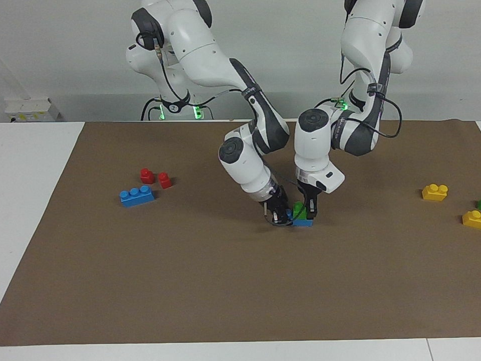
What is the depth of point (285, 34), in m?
1.615
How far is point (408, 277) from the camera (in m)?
0.883
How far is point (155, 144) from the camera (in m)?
1.165
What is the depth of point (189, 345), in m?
0.773
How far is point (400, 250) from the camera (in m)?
0.927
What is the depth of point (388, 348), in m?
0.774
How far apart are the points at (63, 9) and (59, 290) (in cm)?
132.6
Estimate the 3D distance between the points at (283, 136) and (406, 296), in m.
0.556
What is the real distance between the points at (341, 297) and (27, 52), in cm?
194.0
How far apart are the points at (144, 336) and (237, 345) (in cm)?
23.9
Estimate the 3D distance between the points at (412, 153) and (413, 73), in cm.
94.0
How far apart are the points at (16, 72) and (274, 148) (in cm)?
176.0
